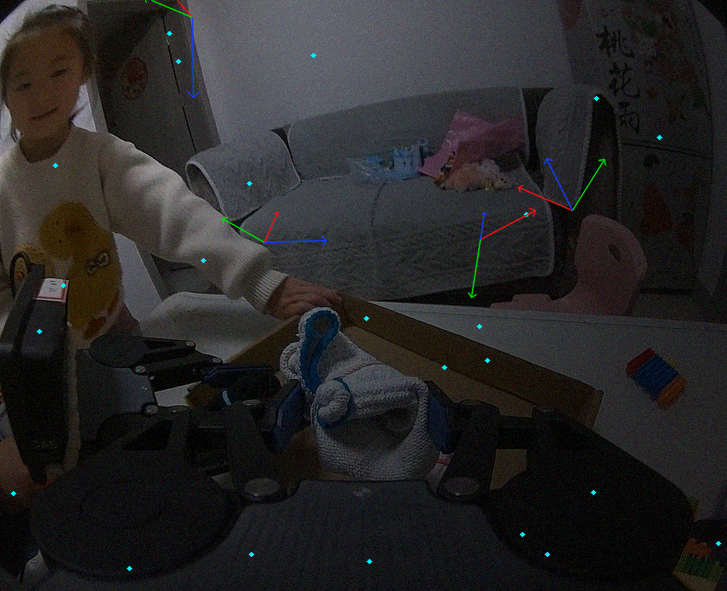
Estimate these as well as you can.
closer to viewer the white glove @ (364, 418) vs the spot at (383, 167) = the white glove @ (364, 418)
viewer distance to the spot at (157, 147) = 71 in
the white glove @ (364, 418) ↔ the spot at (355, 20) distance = 70 in
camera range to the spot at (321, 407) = 5 in
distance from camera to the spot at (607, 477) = 2 in
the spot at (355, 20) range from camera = 46 in
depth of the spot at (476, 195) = 38 in
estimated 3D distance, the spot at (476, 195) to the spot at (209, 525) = 43 in
